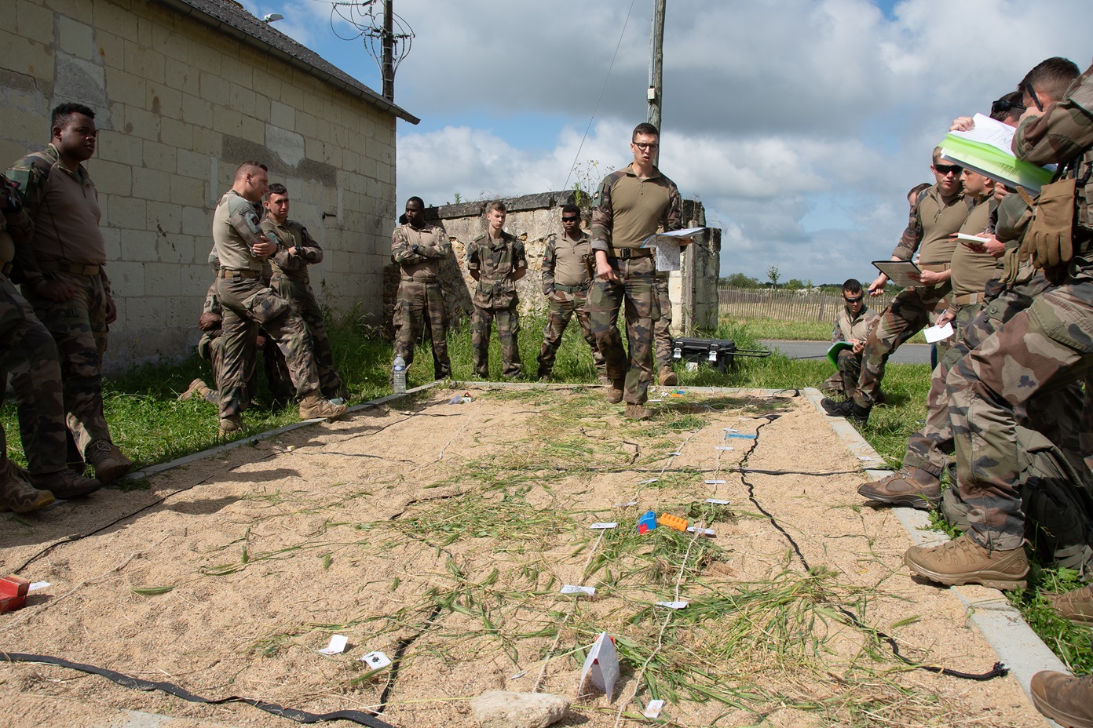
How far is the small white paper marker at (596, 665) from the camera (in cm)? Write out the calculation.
Edges: (603, 631), (608, 703)
Real size across the view ≈ 20.1 cm
Apparent size = √((608 - 603)² + (703 - 631)²) = 72 px
Focal length ≈ 720 px
Depth = focal length × real size / apparent size = 720 × 20.1 / 72 = 201.0 cm
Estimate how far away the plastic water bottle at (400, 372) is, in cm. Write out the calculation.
Edges: (399, 355), (399, 393)
Real size across the view ≈ 38.8 cm
Apparent size = 393 - 355 = 38 px
Depth = focal length × real size / apparent size = 720 × 38.8 / 38 = 735.2 cm
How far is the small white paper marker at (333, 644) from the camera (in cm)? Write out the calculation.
Edges: (318, 652), (347, 637)
Real size across the view ≈ 10.4 cm
Apparent size = √((347 - 318)² + (652 - 637)²) = 33 px
Depth = focal length × real size / apparent size = 720 × 10.4 / 33 = 226.9 cm
